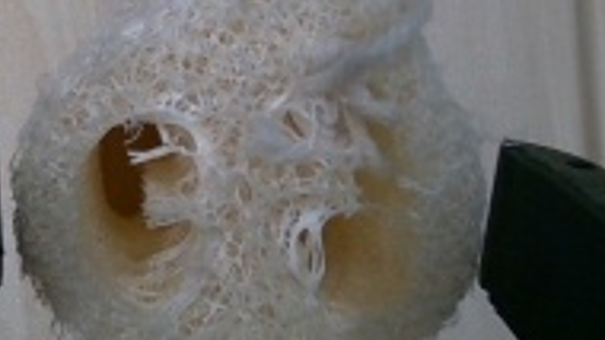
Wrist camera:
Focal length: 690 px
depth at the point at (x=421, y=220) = 9.4 centimeters.
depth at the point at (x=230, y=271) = 9.2 centimeters.
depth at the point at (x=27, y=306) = 16.0 centimeters.
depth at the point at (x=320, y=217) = 9.3 centimeters.
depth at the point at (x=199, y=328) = 9.3 centimeters.
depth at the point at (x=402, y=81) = 8.8 centimeters.
